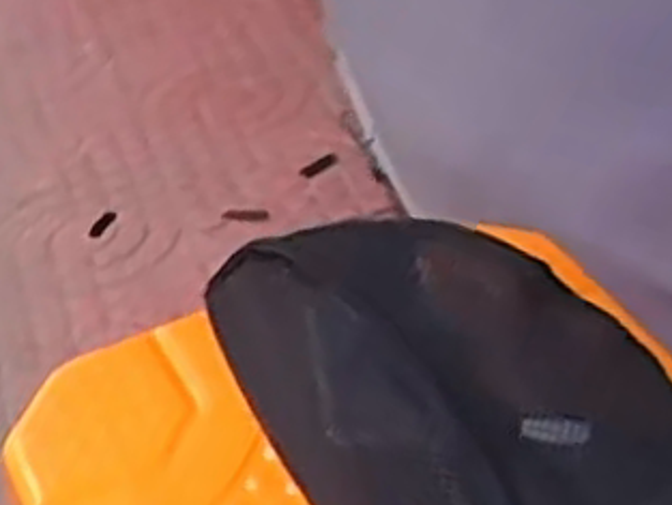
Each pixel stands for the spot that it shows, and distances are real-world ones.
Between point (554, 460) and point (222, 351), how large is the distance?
0.18 meters

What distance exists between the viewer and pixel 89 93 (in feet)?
5.91

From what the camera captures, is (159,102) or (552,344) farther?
(159,102)

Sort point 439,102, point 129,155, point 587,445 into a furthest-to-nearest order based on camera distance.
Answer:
point 129,155
point 439,102
point 587,445

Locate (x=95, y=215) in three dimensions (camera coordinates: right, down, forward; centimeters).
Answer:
(-28.6, -4.3, 159.2)

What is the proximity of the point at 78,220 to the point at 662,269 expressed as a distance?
2.940ft

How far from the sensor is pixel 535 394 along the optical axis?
20.08 inches

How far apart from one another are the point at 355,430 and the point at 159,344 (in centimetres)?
14.9

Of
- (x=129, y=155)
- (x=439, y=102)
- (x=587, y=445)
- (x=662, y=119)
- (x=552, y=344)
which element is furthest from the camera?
(x=129, y=155)

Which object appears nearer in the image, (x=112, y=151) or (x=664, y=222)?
(x=664, y=222)

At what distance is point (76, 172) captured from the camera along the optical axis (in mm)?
1662

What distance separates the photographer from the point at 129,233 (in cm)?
156.2

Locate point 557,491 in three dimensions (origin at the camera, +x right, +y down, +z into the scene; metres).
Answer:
(0.077, 0.083, 0.460)

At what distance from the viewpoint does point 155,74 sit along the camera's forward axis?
186.6 centimetres

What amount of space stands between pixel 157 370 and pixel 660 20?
1.328 ft

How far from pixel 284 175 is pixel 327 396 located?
1.15 meters

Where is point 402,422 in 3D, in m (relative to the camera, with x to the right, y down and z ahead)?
(0.025, 0.063, 0.487)

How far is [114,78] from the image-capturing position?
1.82 metres

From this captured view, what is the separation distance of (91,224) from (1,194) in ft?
0.57

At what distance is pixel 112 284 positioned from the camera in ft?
4.87

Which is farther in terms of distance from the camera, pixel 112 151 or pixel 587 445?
pixel 112 151

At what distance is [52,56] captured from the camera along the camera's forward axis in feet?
6.66

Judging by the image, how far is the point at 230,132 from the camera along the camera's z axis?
177.9cm
